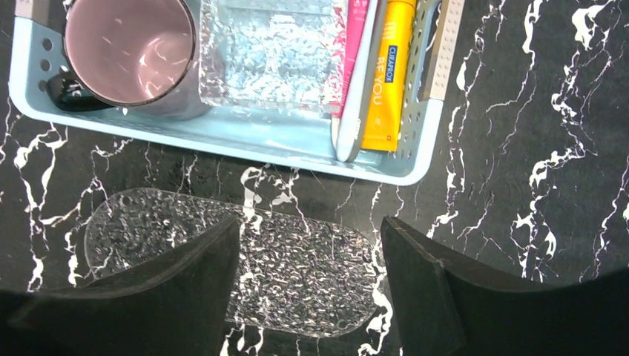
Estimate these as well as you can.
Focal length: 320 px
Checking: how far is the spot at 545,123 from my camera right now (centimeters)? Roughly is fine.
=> 32 cm
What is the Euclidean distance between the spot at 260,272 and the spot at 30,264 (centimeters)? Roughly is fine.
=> 22 cm
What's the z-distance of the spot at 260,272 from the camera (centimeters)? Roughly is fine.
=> 32 cm
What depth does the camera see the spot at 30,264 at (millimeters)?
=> 311 mm
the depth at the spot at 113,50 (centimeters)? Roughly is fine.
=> 25 cm
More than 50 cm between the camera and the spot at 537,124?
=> No
